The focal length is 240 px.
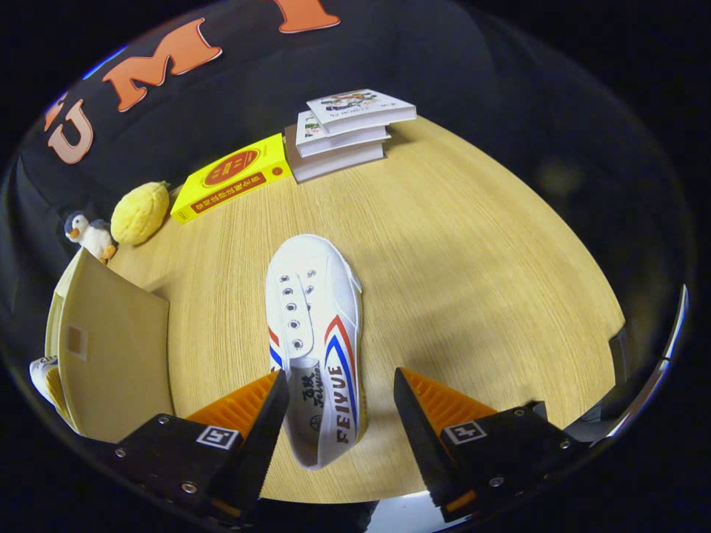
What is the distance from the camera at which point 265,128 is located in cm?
53.3

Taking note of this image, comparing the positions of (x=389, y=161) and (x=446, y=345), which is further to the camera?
(x=389, y=161)

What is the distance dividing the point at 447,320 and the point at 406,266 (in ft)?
0.251

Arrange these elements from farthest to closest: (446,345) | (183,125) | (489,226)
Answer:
1. (183,125)
2. (489,226)
3. (446,345)

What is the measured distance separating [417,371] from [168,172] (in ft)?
2.797

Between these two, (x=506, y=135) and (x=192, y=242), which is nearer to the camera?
(x=192, y=242)

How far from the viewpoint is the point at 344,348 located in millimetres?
163

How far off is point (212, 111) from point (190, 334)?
635 millimetres

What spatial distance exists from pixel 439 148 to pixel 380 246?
0.895 ft

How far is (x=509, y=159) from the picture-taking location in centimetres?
65.1

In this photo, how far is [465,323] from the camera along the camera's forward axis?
7.90 inches

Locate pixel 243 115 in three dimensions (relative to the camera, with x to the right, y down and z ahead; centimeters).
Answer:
(-28.8, -47.2, 47.9)

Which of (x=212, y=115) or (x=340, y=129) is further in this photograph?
(x=212, y=115)

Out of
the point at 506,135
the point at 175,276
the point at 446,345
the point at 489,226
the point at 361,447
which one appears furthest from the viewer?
the point at 506,135

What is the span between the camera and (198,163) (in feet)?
1.823

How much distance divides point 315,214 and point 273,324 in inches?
7.79

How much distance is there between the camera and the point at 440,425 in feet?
0.252

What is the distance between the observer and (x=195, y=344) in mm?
231

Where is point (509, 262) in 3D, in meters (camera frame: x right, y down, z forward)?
(0.167, -0.007, 0.227)

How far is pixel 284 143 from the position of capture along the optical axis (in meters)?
0.464

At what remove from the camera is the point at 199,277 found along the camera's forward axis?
11.79 inches

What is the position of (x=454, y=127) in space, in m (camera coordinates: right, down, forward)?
(0.313, -0.492, 0.587)

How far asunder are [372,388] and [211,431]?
147mm
